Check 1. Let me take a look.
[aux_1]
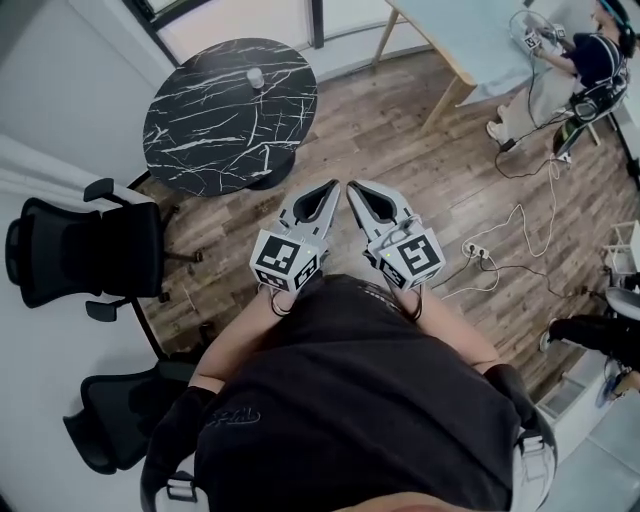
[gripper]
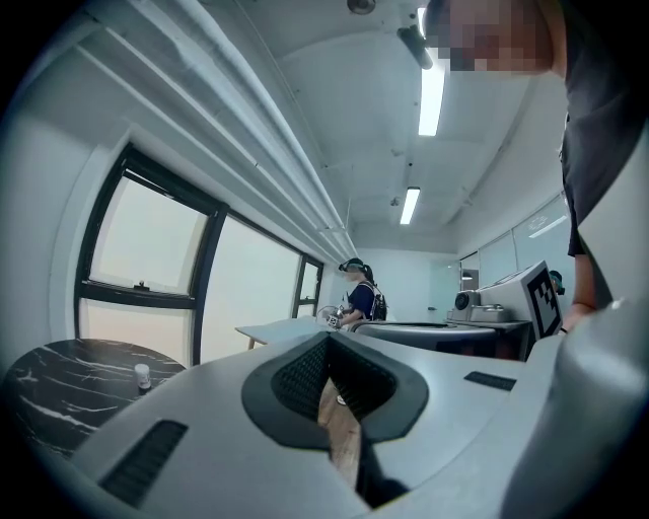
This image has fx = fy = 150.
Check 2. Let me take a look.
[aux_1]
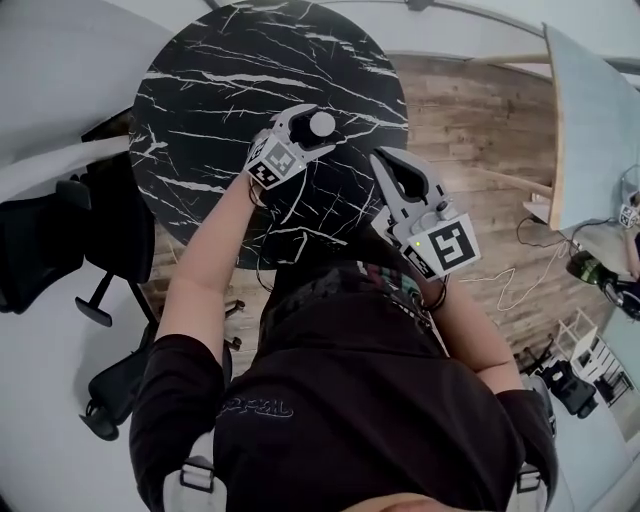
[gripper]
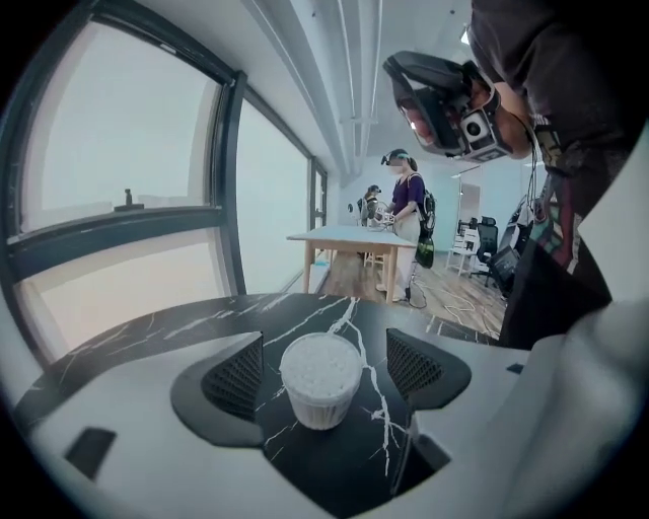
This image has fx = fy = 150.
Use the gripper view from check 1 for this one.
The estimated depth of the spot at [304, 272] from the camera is 2.7 meters.
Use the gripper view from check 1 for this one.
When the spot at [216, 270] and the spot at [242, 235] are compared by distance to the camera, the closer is the spot at [216, 270].
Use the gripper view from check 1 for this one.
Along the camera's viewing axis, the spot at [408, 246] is 3.7 meters out.
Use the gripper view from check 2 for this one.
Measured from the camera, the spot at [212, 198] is 0.6 meters away.
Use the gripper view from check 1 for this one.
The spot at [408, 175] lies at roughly 2.4 meters from the camera.
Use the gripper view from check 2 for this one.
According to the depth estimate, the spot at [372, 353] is 0.2 meters from the camera.
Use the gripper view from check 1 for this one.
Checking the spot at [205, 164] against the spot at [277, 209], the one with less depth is the spot at [205, 164].
